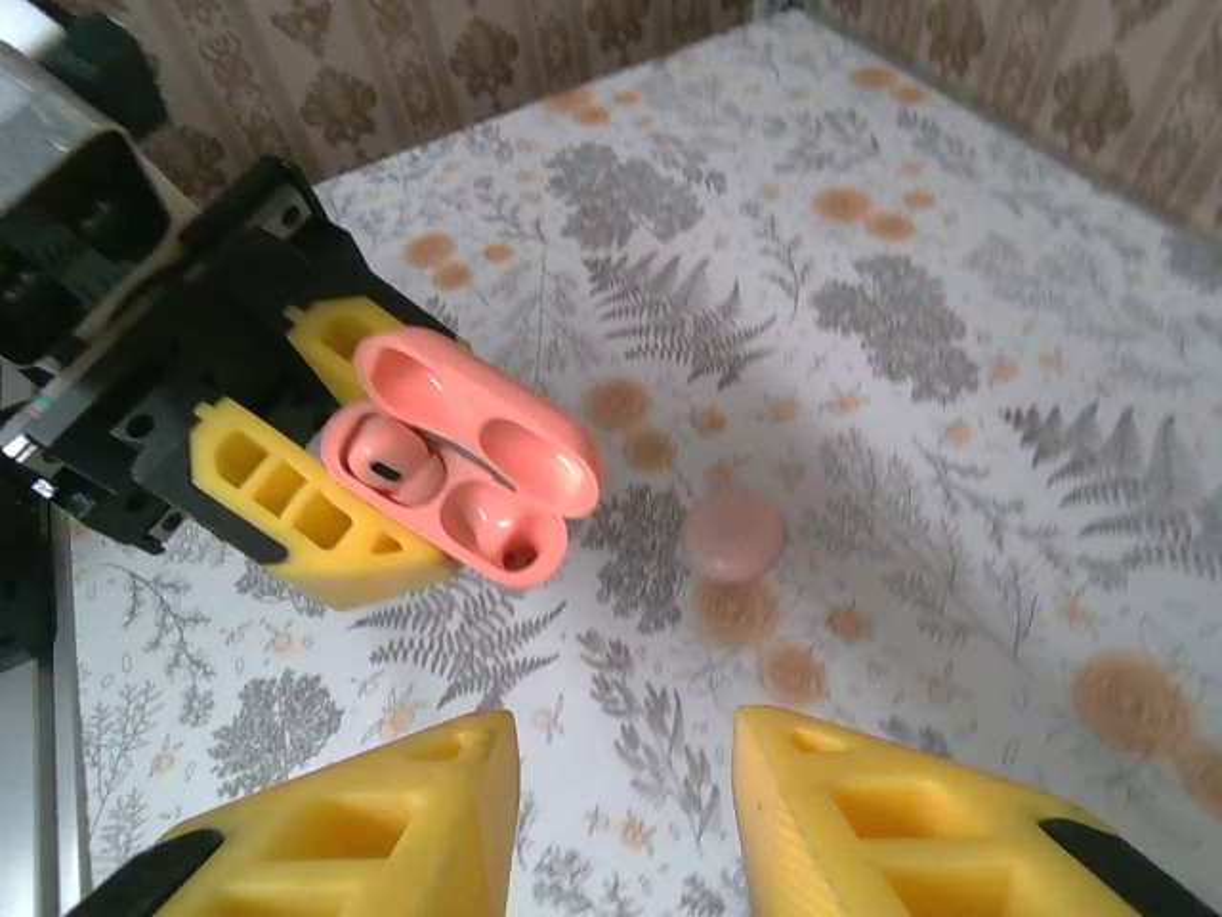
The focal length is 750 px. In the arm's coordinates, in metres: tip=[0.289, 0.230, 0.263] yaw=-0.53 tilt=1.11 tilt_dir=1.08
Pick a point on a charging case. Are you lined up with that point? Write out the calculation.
Charging case: at (461, 459)
Spot straight below the gripper: below the image
Gap right in the image ≈ -0.039 m
Gap up in the image ≈ 0.074 m
Image right, in the arm's axes = (cos(yaw), sin(yaw)) = (cos(-0.53), sin(-0.53)) = (0.863, -0.506)
Image up, in the arm's axes = (-sin(yaw), cos(yaw)) = (0.506, 0.863)
Move = gap right × image right + gap up × image up = -0.039 × (0.863, -0.506) + 0.074 × (0.506, 0.863) = (0.004, 0.084) m
Target = tip + move = (0.289, 0.230) + (0.004, 0.084) = (0.293, 0.314) m
Distance to move = √(0.004² + 0.084²) = 0.084 m
Lined up (within 0.02 m)? 0.084 ≥ 0.02, so no
